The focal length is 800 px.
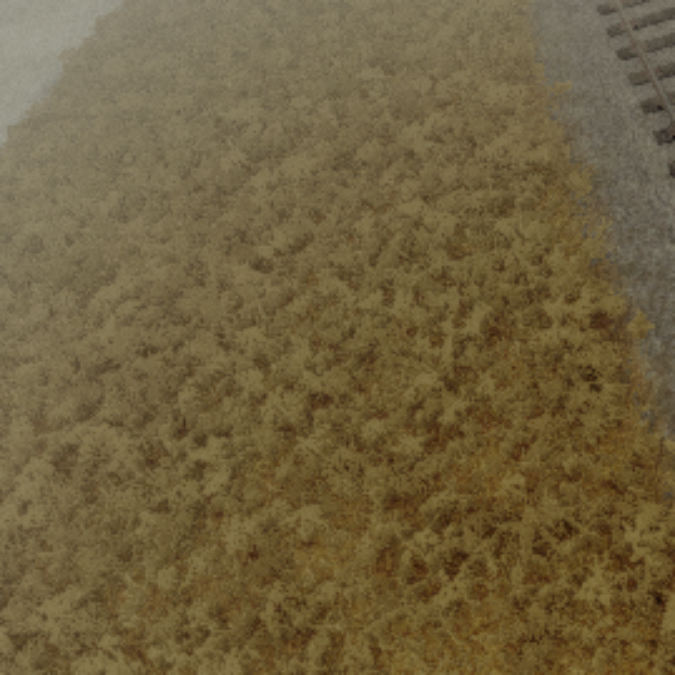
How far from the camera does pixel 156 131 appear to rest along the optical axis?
22135 mm

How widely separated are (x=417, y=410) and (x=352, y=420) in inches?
41.3

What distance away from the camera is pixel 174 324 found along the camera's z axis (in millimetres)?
17324

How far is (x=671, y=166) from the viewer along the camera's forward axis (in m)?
13.4

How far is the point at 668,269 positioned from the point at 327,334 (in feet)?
20.2

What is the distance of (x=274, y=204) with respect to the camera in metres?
18.0

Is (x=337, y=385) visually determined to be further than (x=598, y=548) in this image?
Yes

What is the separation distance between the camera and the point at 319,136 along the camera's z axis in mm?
18825

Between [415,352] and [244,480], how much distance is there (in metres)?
3.36

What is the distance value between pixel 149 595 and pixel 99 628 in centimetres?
73

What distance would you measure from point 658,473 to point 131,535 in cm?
821

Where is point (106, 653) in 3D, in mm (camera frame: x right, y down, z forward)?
(-3081, 4317, 13601)

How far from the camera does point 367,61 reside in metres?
20.4

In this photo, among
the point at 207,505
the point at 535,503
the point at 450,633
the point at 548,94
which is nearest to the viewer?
the point at 450,633

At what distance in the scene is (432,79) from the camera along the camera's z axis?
19.2 metres

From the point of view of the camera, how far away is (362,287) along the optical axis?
49.6 feet

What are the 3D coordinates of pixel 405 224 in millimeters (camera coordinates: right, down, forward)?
(1345, -2260, 15900)

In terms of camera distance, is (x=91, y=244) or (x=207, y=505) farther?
(x=91, y=244)

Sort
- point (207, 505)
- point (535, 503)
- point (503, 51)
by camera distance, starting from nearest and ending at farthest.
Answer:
1. point (535, 503)
2. point (207, 505)
3. point (503, 51)

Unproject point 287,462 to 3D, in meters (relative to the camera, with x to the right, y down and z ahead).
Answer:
(-0.67, 1.87, 13.85)

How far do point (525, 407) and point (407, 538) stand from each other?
2.54 m

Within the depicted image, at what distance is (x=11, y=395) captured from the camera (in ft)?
58.2

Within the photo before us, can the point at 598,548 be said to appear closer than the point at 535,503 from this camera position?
Yes
